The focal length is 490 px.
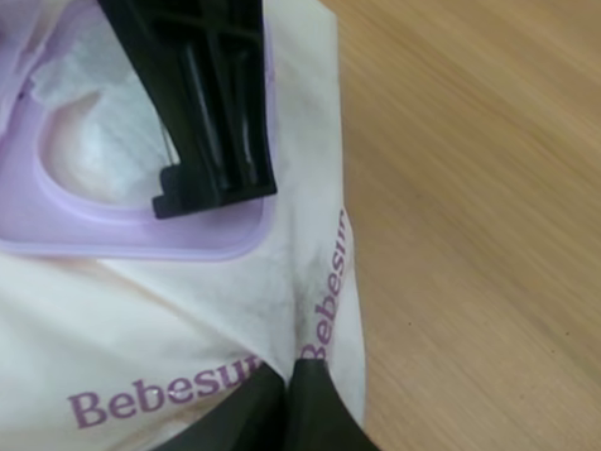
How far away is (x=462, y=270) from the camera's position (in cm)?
21.5

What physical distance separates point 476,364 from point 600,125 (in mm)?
199

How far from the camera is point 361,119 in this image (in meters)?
0.268

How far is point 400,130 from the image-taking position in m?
0.266

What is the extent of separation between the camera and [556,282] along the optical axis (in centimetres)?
21.7

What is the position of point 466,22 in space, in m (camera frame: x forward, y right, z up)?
(0.345, 0.118, 0.144)

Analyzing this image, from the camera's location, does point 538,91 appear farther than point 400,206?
Yes

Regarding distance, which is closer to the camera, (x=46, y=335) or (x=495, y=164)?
(x=46, y=335)

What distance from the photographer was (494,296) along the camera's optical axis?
8.21 inches

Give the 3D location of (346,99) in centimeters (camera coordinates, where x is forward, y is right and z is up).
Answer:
(27.8, 2.6, 7.0)

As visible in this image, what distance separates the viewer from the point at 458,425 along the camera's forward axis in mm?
172

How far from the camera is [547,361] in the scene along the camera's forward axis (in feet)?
0.630

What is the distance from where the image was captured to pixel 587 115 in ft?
0.983

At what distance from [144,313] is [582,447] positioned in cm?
16.5

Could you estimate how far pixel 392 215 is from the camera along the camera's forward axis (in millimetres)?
229

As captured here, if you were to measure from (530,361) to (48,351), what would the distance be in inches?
6.91

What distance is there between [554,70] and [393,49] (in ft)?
0.381

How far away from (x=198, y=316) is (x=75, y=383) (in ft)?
0.138

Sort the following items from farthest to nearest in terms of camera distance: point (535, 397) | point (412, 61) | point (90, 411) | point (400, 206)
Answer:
point (412, 61) → point (400, 206) → point (535, 397) → point (90, 411)

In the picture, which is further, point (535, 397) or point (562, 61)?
point (562, 61)

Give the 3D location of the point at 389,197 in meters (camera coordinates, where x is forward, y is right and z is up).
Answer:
(0.236, 0.043, 0.013)

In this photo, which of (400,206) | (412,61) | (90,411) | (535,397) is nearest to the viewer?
(90,411)

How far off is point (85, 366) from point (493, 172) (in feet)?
0.689
